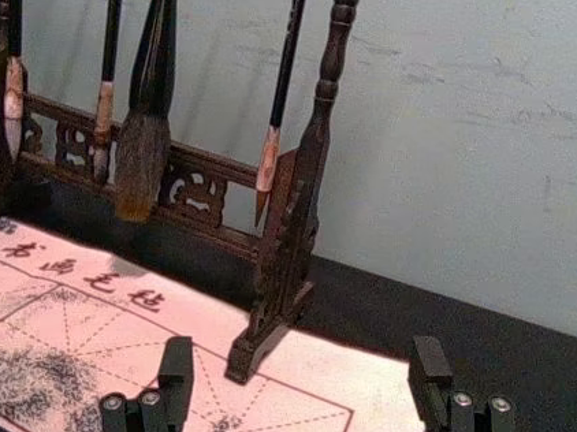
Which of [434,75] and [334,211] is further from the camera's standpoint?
[334,211]

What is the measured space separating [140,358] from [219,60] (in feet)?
0.834

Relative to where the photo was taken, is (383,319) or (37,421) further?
(383,319)

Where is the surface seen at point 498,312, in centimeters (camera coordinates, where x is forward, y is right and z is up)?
(43.1, 16.5, -7.6)

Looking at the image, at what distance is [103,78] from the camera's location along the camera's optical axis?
33.2 cm

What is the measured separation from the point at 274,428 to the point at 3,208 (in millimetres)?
286

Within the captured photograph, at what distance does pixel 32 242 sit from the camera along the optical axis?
40.0cm

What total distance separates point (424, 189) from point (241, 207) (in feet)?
0.498

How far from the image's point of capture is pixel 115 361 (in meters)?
0.301

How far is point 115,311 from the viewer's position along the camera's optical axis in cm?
34.0

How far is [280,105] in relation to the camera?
29.2cm

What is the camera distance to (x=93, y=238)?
42.1 cm

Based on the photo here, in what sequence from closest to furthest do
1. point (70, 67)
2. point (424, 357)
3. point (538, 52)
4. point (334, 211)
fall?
point (424, 357)
point (538, 52)
point (334, 211)
point (70, 67)

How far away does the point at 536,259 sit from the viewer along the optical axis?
41.1cm

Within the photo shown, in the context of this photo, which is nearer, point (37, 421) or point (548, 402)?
point (37, 421)

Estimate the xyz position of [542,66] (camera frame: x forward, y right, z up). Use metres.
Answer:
(0.372, 0.177, 0.105)

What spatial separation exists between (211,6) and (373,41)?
0.139 m

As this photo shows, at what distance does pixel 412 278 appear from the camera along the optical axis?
44.5 cm

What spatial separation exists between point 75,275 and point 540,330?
342 millimetres

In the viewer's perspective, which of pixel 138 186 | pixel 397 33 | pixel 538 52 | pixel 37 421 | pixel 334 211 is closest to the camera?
pixel 37 421

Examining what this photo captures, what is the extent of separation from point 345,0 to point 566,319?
0.990 feet

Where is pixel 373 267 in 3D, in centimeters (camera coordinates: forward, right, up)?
(45.3, 7.1, -4.2)

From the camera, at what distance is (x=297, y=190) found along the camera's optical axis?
302 millimetres
